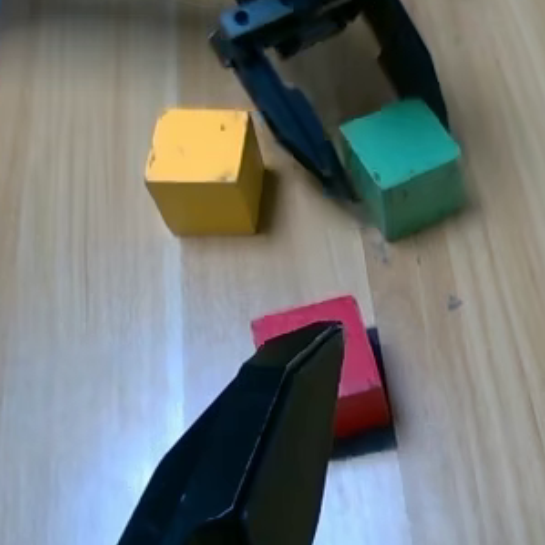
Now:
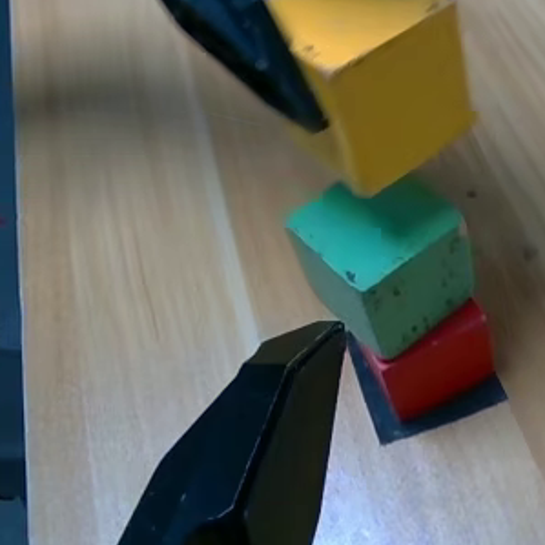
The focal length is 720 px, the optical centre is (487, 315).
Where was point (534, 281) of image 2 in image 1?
[452, 330]
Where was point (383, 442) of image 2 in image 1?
hidden
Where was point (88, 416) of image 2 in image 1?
[9, 379]
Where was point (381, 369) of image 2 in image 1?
hidden
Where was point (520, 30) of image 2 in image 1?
[506, 57]
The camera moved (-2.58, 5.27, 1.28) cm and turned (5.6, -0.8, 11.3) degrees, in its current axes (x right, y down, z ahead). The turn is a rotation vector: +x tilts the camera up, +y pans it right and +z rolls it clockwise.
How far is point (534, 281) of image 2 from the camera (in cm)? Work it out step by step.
Same point in image 1: (452, 330)
Lens distortion: small
Corrected for the turn = (452, 330) rotated by (-5.6, 0.8, -11.3) degrees = (472, 406)
Parallax in y = 406 − 281 = 125 px
Pixels from centre = 406 − 315 = 91 px
Depth = (focal length × move down − pixels from centre × move ahead) ÷ parallax = (720 × 5.27 − 91 × 1.28) ÷ 125 = (3794.4 − 116.48) ÷ 125 = 3677.92 ÷ 125 = 29.4 cm
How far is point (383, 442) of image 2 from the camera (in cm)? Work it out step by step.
Same point in image 1: hidden, so can't triangulate
Depth ≈ 26.1 cm
